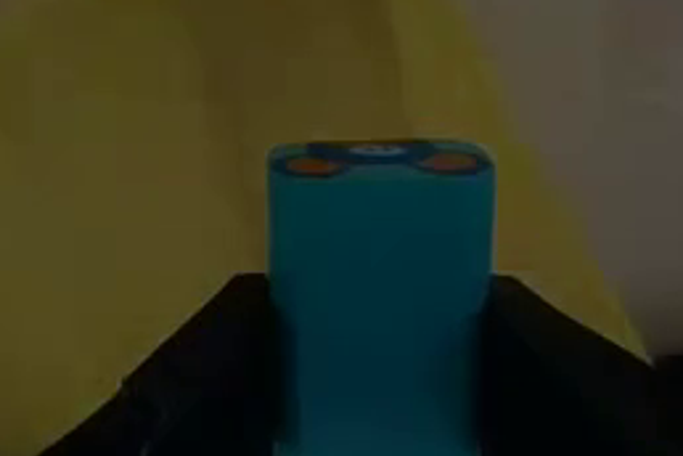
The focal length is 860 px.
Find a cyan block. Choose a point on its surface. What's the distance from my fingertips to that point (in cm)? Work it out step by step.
Where the fingertips would meet: pixel (374, 307), depth ~ 10.9 cm
Cyan block: pixel (379, 314), depth ~ 9.0 cm
Forward = object depth - fingertip depth = 9.0 - 10.9 = -1.9 cm
Right of the fingertips ~ -0.1 cm
Down from the fingertips ~ -0.3 cm
Total distance = sqrt(forward**2 + right**2 + down**2) = sqrt((-1.9)**2 + (-0.1)**2 + (-0.3)**2) = 1.9 cm
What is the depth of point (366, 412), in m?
0.093
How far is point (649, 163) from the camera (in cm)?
20.3
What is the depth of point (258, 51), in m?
0.183
